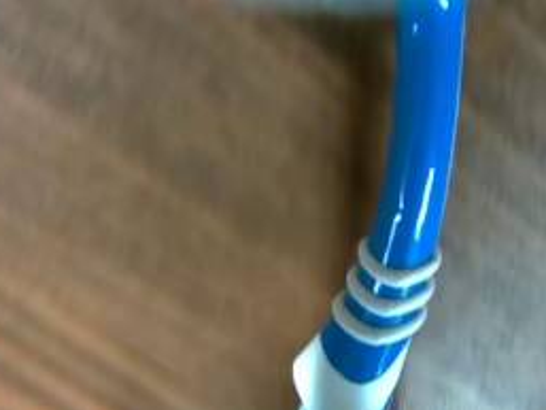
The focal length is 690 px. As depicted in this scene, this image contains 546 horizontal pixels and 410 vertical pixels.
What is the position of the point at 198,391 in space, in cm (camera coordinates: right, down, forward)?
(-1.0, 2.5, 9.1)

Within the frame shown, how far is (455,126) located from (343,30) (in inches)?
0.56

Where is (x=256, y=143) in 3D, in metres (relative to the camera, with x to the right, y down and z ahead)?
(-0.002, -0.006, 0.072)

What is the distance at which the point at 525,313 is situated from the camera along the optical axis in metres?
0.080

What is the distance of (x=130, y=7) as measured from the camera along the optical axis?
67 millimetres

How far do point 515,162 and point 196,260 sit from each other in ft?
0.121

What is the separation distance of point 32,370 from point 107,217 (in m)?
0.028

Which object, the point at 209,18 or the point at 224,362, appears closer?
the point at 209,18

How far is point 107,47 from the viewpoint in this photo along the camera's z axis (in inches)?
2.73

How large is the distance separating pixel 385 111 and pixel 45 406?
0.062 metres

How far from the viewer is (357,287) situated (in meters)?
0.076

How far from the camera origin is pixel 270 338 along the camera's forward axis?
0.279 feet

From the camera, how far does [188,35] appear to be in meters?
0.067

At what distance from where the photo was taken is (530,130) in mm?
68

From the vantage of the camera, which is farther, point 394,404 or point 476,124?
point 394,404

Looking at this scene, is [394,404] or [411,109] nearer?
[411,109]

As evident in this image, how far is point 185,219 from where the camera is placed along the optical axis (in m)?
0.078

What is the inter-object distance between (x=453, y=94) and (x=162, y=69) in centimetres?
2.8

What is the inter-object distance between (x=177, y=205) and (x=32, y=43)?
21mm

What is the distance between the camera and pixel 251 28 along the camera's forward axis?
66 millimetres

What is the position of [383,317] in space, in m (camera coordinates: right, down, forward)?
(0.012, 0.012, 0.074)
